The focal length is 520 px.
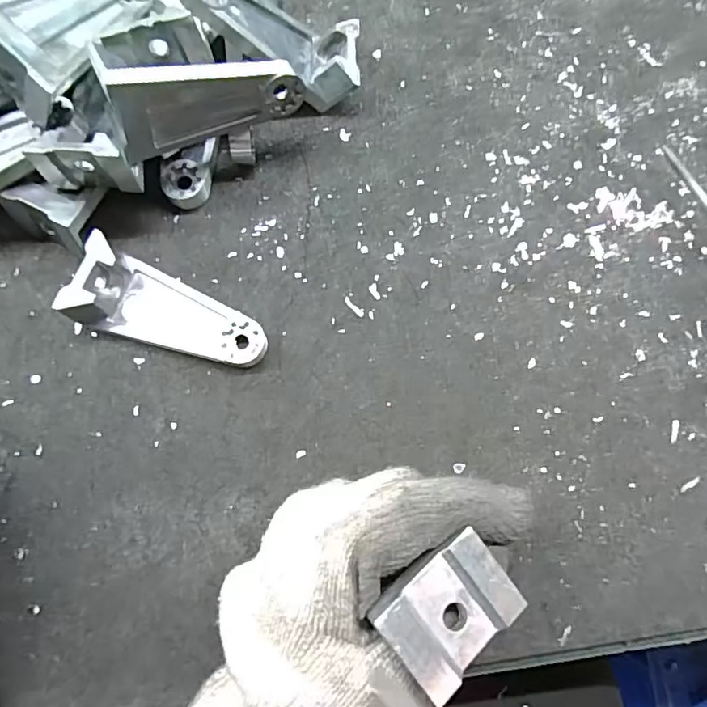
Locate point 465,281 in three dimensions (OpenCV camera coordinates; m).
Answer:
(0.062, -0.040, 0.287)

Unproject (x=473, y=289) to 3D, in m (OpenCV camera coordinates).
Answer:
(0.066, -0.035, 0.286)

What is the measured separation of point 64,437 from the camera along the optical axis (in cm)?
26.3

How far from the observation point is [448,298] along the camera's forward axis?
0.28 meters

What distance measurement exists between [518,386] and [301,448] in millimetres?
118

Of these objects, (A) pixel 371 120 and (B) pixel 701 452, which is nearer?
(B) pixel 701 452

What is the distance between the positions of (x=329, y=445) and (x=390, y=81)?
0.719 feet

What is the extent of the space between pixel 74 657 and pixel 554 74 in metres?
0.41

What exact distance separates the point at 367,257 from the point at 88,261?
0.14 m

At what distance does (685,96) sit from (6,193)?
0.39m

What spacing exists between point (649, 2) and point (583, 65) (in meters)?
0.07

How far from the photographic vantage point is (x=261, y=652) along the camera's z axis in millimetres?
174

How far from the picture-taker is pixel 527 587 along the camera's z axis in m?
0.25

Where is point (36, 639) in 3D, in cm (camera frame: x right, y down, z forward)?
(-14.7, 13.3, 24.2)

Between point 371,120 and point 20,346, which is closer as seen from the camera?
point 20,346

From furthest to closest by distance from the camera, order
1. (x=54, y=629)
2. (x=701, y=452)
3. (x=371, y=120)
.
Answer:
1. (x=371, y=120)
2. (x=701, y=452)
3. (x=54, y=629)

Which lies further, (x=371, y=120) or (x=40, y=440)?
(x=371, y=120)

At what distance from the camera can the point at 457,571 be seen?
17.1 centimetres

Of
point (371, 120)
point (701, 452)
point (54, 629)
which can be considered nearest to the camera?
point (54, 629)

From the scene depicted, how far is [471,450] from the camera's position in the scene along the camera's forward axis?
0.27 metres

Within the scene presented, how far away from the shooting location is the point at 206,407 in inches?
10.58

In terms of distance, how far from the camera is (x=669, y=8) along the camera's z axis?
0.33 metres

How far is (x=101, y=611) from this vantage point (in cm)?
24.5
